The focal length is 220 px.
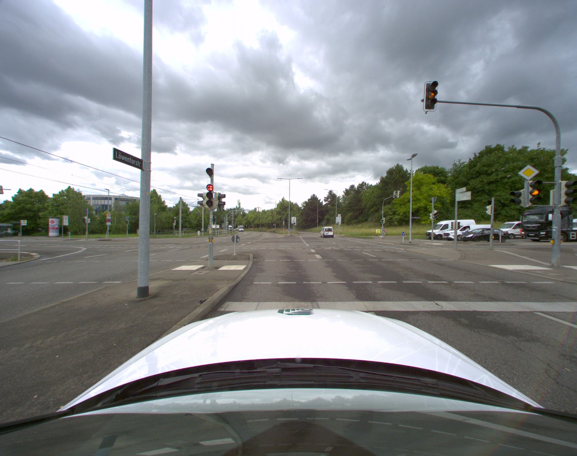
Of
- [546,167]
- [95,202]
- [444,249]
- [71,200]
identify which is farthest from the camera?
[95,202]

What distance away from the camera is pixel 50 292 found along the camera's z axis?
521cm

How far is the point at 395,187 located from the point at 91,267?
56.7 meters

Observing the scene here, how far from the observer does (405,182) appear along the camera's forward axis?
48.4m

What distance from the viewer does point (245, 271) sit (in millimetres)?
7518

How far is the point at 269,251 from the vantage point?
13641 mm

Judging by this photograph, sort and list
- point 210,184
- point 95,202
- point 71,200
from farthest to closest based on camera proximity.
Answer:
point 95,202 → point 71,200 → point 210,184

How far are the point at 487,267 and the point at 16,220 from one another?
85.4 m

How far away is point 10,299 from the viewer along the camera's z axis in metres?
4.80

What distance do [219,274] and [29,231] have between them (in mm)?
78974

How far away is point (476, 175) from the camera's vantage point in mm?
45189

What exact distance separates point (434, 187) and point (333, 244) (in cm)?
3805

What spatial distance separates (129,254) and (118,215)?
43.5 m

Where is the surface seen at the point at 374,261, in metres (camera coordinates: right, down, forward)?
(3.60, 1.52, 9.54)

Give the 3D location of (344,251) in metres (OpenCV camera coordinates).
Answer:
(3.34, 1.55, 13.75)

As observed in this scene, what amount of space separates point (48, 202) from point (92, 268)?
73755mm

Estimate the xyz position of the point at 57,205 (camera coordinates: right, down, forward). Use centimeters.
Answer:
(-5692, -513, 5231)

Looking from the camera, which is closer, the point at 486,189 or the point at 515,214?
the point at 515,214

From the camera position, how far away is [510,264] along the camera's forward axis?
851cm

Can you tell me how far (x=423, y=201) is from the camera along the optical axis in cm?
4462

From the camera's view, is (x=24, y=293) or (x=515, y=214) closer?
(x=24, y=293)

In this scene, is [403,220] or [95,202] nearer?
[403,220]

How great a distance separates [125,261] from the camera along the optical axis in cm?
1036
